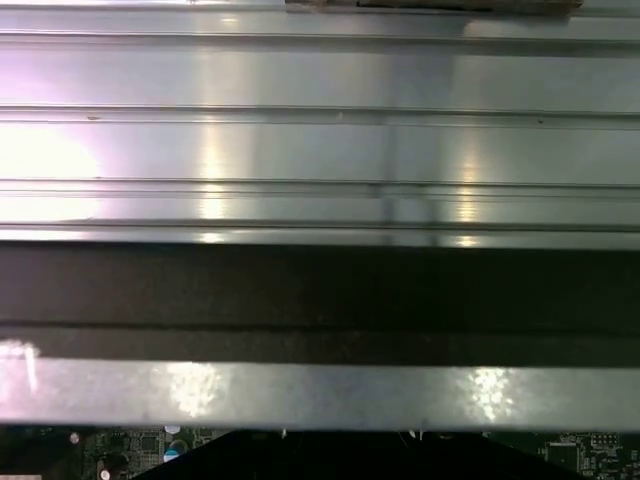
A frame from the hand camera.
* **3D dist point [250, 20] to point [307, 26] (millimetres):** 32
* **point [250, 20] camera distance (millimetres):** 217
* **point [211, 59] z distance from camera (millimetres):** 215
